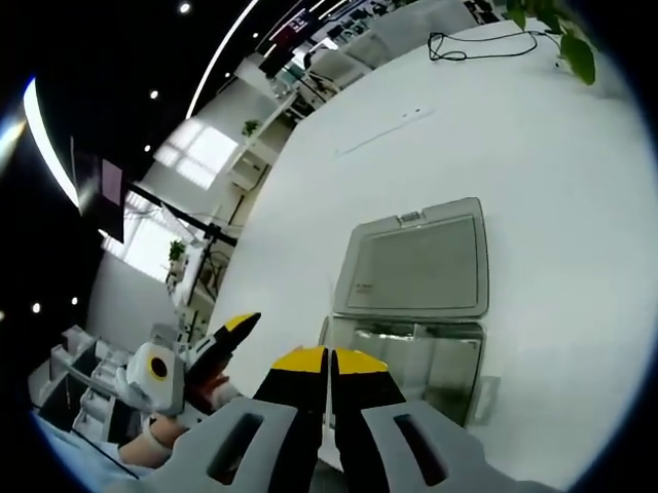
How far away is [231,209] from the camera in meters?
4.446

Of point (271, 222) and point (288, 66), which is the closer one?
point (271, 222)

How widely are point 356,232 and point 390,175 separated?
128 millimetres

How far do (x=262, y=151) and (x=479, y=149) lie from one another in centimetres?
382.0

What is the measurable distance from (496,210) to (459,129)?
0.538 ft

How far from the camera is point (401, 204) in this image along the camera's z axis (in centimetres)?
28.2

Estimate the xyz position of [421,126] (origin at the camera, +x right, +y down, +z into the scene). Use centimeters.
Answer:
(16.4, -22.4, 32.0)

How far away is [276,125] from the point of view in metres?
3.412

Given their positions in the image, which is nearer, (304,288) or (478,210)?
(478,210)

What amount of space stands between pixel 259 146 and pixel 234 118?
89.68 inches

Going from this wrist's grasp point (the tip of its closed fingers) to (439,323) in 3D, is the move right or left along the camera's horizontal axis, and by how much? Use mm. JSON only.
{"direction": "right", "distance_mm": 81}

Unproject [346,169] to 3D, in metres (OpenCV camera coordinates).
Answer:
(0.036, -0.169, 0.431)

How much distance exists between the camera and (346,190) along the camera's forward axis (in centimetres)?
39.4

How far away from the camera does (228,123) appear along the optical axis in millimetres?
4335

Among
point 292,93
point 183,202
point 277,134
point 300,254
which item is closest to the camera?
point 300,254

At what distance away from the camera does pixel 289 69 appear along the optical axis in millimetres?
2466

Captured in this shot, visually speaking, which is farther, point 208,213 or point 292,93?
point 208,213

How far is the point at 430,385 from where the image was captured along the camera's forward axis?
0.155 m

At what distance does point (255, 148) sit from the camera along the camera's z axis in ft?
10.986

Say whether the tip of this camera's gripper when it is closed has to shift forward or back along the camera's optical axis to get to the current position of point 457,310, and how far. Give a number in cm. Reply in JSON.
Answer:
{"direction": "forward", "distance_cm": 2.0}

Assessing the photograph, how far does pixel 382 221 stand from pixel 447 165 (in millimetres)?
125

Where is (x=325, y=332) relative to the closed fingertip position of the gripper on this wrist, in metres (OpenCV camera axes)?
(-0.009, 0.026, 0.098)

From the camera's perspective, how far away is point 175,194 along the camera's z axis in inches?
144.08

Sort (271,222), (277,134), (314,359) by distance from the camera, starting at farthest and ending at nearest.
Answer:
(277,134)
(271,222)
(314,359)

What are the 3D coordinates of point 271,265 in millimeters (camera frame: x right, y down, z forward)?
(-131, 32, 481)

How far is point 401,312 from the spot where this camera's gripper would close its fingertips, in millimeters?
83

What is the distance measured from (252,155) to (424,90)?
14.877ft
